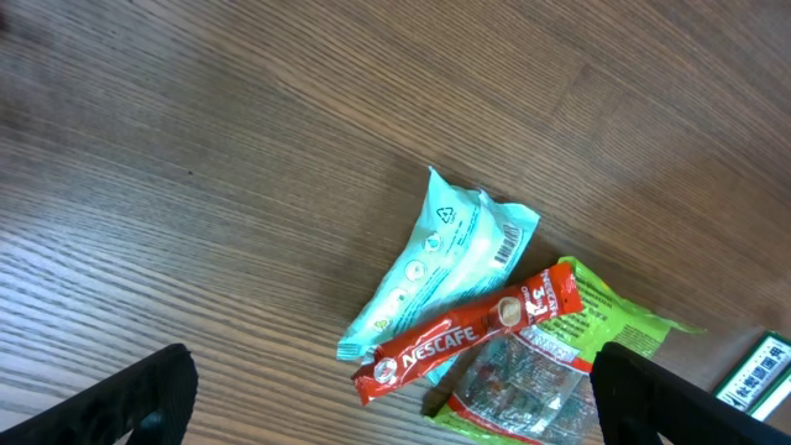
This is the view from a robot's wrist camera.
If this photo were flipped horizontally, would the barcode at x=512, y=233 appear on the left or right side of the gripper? left
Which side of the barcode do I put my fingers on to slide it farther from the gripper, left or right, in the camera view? left
